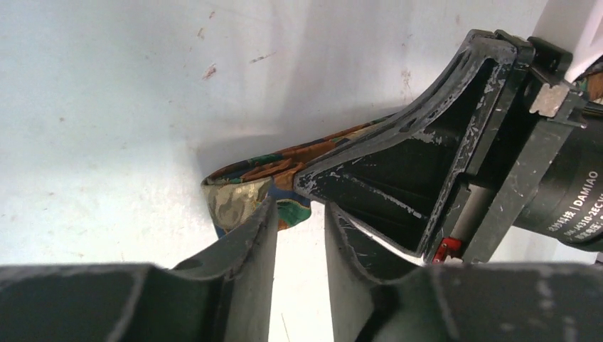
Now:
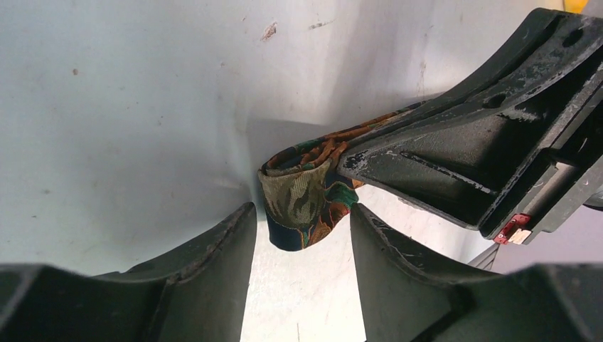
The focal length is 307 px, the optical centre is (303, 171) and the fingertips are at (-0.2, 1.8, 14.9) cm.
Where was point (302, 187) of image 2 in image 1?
[225, 196]
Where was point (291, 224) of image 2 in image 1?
[221, 224]
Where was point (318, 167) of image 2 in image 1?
[246, 183]
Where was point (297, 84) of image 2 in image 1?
[244, 108]
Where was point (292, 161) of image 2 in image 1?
[237, 173]
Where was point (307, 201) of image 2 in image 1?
[230, 209]
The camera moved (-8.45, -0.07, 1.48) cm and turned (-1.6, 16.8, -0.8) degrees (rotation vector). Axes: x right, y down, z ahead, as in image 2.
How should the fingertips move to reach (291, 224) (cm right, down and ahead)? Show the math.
Same point in image 1: (221, 224)
Lens distortion: small
With the camera's turn undone = (221, 224) rotated by (1.6, -16.8, 0.8) degrees = (113, 220)
Shift in x = 113 - 291 = -178 px
Pixels from centre = 113 - 303 = -190 px
Depth = (focal length · move right - pixels from centre · move ahead) / shift = (307 · (-8.45) - (-190) · 1.48) / (-178) = (-2594.15 - (-281.2)) / (-178) = -2312.95 / (-178) = 13.0 cm
Right of the camera = (x - centre x) · depth / focal length = (291 - 303) · 13.0 / 307 = -0.5 cm
Down from the camera = (y - centre y) · depth / focal length = (224 - 171) · 13.0 / 307 = 2.2 cm
Offset = (right, down, depth) - fingertips = (-0.5, 2.2, 13.0) - (-0.2, 1.8, 14.9) = (-0.3, 0.4, -1.9) cm
If I closed now, would that point be between the fingertips? maybe
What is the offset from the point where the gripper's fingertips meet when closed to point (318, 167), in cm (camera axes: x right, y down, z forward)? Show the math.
Same point in image 1: (246, 183)
Lens distortion: small
With the camera's turn undone = (246, 183) rotated by (1.6, -16.8, 0.8) degrees = (144, 174)
Shift in x = 144 - 318 = -174 px
Pixels from centre = 144 - 303 = -159 px
Depth = (focal length · move right - pixels from centre · move ahead) / shift = (307 · (-8.45) - (-159) · 1.48) / (-174) = (-2594.15 - (-235.32)) / (-174) = -2358.83 / (-174) = 13.6 cm
Right of the camera = (x - centre x) · depth / focal length = (318 - 303) · 13.6 / 307 = 0.7 cm
Down from the camera = (y - centre y) · depth / focal length = (167 - 171) · 13.6 / 307 = -0.2 cm
Offset = (right, down, depth) - fingertips = (0.7, -0.2, 13.6) - (-0.2, 1.8, 14.9) = (0.9, -2.0, -1.3) cm
If I closed now, would that point be between the fingertips? no
